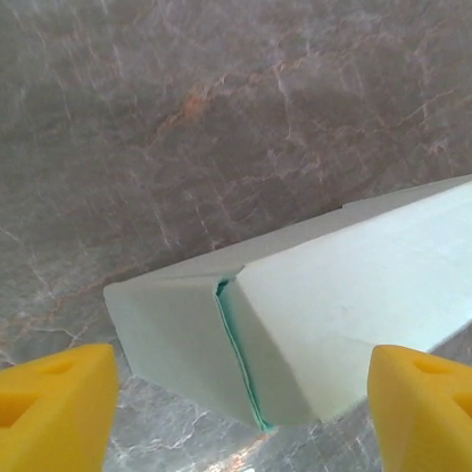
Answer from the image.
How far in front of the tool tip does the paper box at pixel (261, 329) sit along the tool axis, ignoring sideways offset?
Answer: 13 millimeters
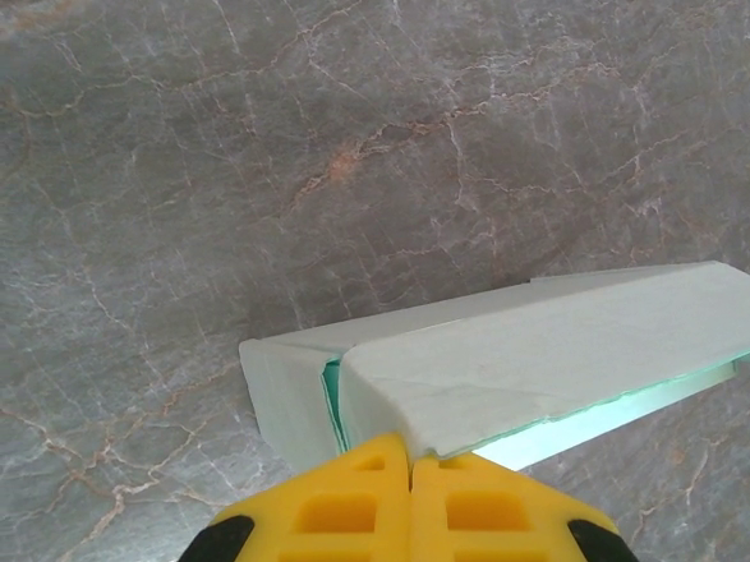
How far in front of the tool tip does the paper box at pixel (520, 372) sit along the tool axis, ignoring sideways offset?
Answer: 15 millimeters
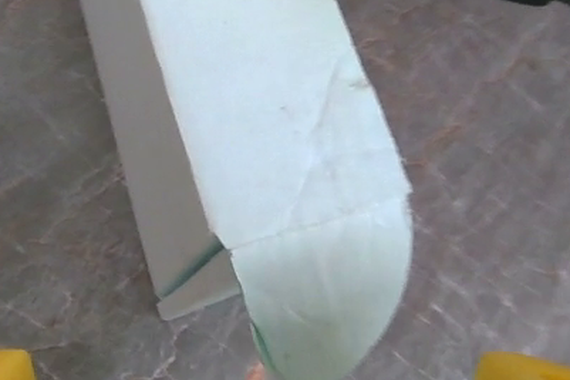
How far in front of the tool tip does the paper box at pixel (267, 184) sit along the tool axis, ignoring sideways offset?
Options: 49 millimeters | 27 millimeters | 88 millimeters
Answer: 27 millimeters
